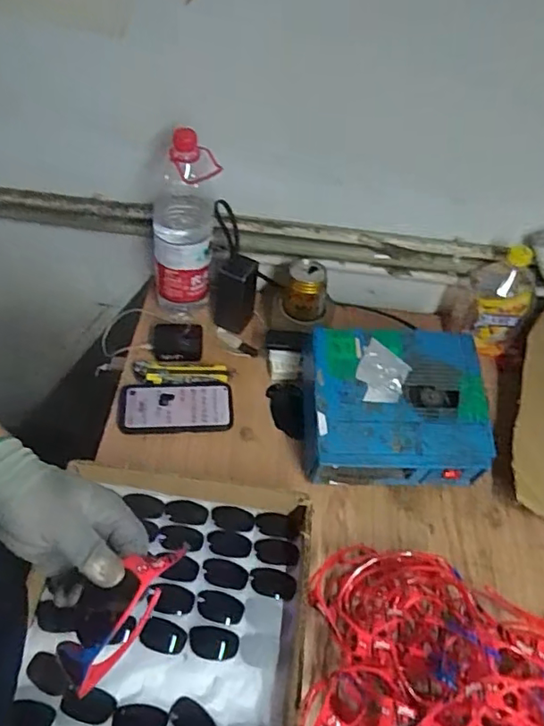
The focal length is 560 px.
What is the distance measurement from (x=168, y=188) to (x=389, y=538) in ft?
1.957

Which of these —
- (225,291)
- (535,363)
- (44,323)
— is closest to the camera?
(535,363)

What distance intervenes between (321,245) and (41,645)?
2.207 ft

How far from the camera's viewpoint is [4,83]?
743 mm

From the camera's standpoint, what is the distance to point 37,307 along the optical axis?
3.567 ft

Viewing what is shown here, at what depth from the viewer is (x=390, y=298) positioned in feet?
3.368

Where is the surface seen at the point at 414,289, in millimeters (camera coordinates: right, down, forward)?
(248, -128, 989)

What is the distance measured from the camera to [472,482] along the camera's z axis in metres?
0.793

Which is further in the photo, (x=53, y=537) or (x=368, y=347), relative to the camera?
(x=368, y=347)

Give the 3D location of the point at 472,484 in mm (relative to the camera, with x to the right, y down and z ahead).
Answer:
(279, 169, 802)

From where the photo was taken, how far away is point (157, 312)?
0.931 m

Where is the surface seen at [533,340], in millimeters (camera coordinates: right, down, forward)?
(395, -35, 870)

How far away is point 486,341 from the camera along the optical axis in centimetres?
92.3

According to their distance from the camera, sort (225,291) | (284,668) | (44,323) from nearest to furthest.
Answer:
(284,668) < (225,291) < (44,323)

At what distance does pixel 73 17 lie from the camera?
0.681 m

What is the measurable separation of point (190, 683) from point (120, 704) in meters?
0.075

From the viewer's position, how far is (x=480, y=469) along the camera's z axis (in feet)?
2.398

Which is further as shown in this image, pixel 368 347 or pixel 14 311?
pixel 14 311

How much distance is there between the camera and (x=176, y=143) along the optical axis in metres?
0.721

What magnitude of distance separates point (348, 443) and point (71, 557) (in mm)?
412

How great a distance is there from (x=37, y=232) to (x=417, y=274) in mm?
639

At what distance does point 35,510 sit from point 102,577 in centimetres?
6.7

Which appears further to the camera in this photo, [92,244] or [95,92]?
[92,244]
